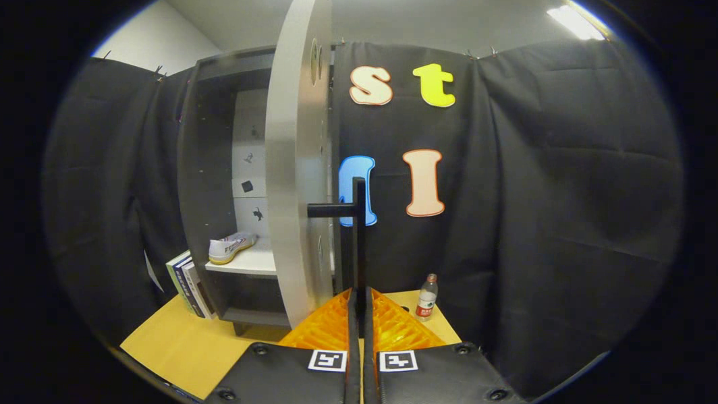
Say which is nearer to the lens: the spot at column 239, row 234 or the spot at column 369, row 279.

spot at column 239, row 234

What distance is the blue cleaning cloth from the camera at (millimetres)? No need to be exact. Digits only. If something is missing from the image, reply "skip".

skip

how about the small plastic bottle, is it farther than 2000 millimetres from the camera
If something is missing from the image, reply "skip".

No.

